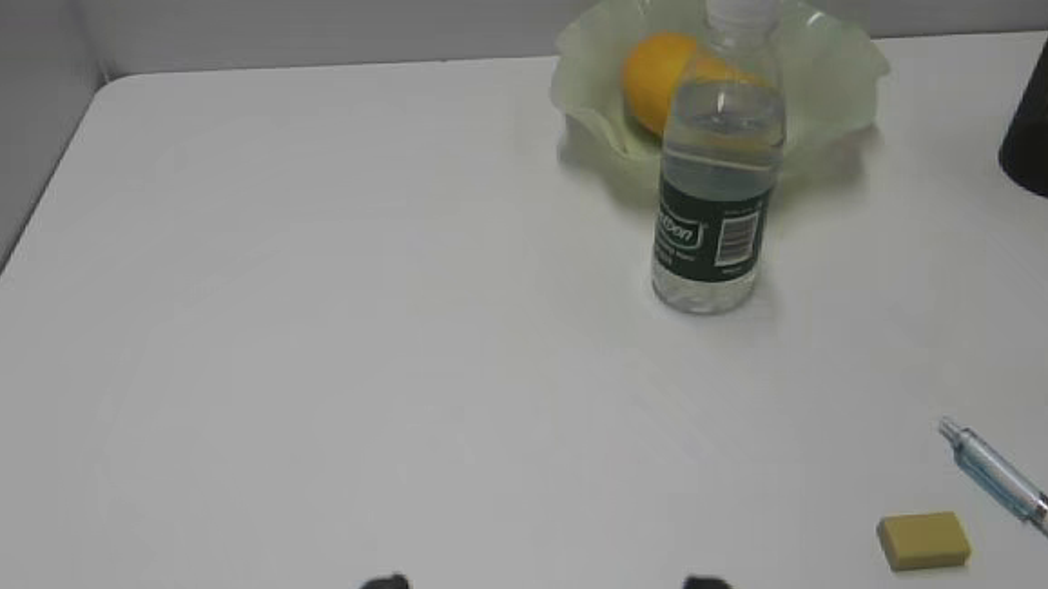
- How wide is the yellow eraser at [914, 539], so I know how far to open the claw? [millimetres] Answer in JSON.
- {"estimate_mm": 23}
